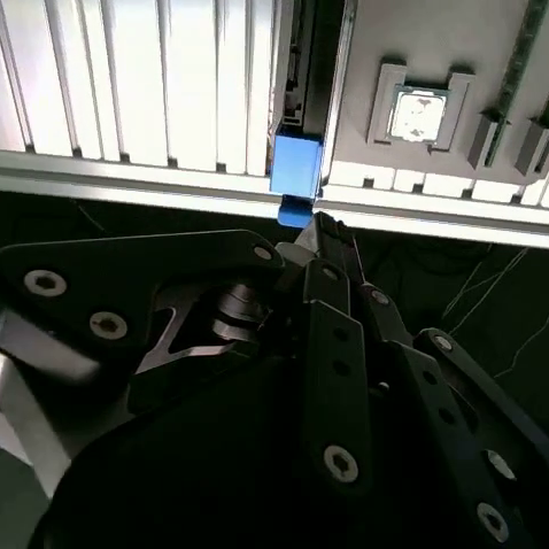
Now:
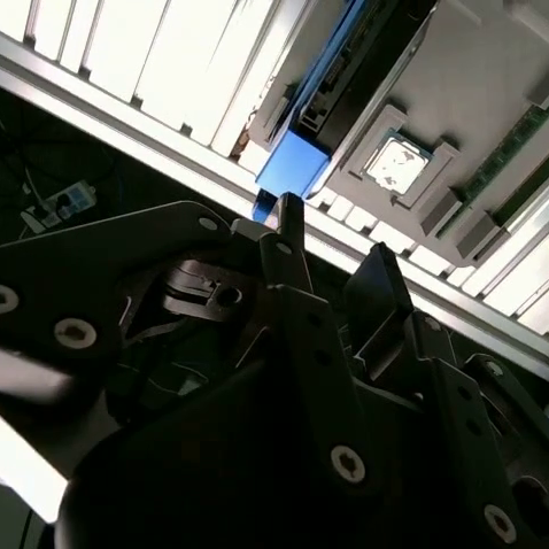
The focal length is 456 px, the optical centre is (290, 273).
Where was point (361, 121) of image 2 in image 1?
[335, 97]
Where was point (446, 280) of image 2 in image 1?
[520, 203]
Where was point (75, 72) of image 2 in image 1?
[118, 161]
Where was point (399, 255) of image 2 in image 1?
[460, 199]
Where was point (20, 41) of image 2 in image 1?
[71, 156]
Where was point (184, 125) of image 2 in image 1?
[218, 164]
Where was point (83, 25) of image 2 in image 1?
[109, 121]
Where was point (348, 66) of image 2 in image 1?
[301, 57]
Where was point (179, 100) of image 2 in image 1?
[205, 143]
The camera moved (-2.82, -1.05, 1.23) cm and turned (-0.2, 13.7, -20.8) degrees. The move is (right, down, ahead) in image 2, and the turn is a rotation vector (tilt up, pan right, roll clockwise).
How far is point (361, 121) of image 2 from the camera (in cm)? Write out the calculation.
In image 1: (335, 97)
Lens distortion: small
With the camera's turn undone = (335, 97) rotated by (0.2, -13.7, 20.8) degrees = (287, 105)
Shift in x = 287 - 361 = -74 px
Pixels from centre = 287 - 290 = -3 px
Depth = (focal length · move right - pixels from centre · move ahead) / shift = (456 · (-2.82) - (-3) · 1.23) / (-74) = (-1285.92 - (-3.69)) / (-74) = -1282.23 / (-74) = 17.3 cm
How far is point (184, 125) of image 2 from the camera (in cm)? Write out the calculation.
In image 1: (218, 164)
Lens distortion: small
With the camera's turn undone = (218, 164) rotated by (0.2, -13.7, 20.8) degrees = (150, 116)
Shift in x = 150 - 184 = -34 px
Pixels from centre = 150 - 290 = -140 px
Depth = (focal length · move right - pixels from centre · move ahead) / shift = (456 · (-2.82) - (-140) · 1.23) / (-34) = (-1285.92 - (-172.2)) / (-34) = -1113.72 / (-34) = 32.8 cm
